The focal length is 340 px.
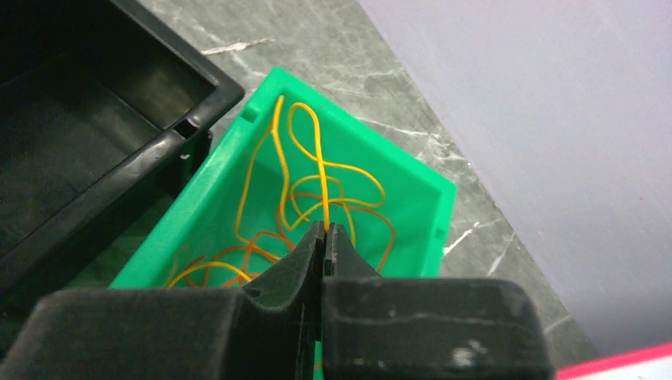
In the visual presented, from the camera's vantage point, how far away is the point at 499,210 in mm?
329

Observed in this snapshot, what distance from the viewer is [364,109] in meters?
0.30

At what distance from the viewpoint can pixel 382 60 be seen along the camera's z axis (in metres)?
0.33

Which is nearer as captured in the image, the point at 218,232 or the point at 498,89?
the point at 218,232

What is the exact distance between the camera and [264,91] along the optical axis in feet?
0.54

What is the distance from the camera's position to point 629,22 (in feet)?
0.71

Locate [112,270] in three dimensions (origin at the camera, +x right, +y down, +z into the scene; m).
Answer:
(-0.118, 0.042, 0.176)

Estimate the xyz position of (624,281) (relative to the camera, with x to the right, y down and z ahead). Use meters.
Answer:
(0.232, 0.077, 0.279)

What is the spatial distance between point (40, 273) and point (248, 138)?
0.08 metres

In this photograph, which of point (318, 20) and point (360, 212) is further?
point (318, 20)

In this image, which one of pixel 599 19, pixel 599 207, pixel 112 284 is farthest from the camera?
pixel 599 207

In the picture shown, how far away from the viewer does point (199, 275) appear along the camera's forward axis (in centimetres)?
18.9

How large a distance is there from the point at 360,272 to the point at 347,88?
0.23 m

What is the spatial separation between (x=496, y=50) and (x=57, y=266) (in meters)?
0.31

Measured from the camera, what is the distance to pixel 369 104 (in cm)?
30.2

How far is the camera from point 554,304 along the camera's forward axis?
0.32 m

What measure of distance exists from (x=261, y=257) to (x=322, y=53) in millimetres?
186

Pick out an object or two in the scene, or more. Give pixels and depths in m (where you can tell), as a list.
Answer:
- green bin (413,207): 0.203 m
- yellow-orange cable (320,170)
